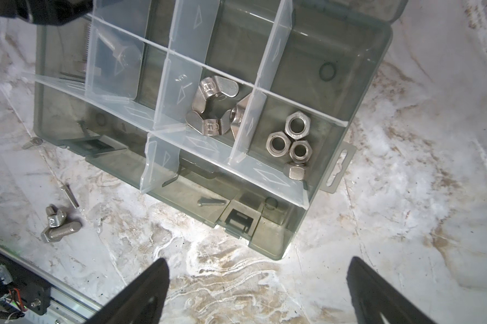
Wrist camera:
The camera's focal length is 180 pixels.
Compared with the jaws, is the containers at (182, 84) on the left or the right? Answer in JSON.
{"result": "left"}

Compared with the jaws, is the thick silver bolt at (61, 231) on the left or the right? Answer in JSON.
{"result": "left"}

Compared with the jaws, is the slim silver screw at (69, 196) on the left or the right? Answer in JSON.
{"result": "left"}

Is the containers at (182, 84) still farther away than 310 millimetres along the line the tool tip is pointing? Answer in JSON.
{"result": false}

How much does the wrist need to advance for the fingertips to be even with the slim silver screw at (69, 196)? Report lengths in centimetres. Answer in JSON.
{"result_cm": 16.5}

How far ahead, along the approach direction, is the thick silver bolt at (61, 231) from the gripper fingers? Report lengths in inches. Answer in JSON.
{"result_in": 5.7}

